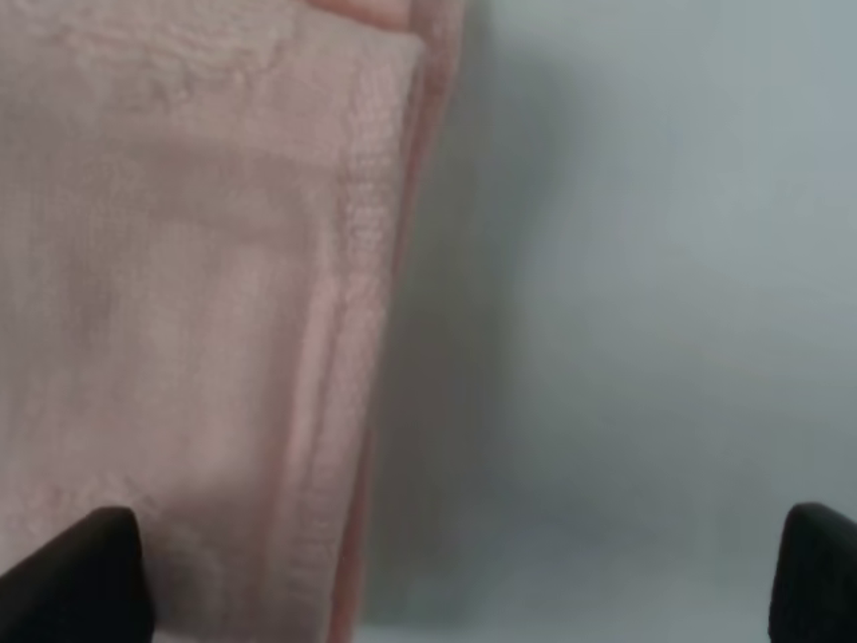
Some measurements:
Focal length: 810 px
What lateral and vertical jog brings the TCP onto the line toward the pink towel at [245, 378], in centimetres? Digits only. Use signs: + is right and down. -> -3.1, -1.8
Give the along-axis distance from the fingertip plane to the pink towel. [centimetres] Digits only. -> 1.4
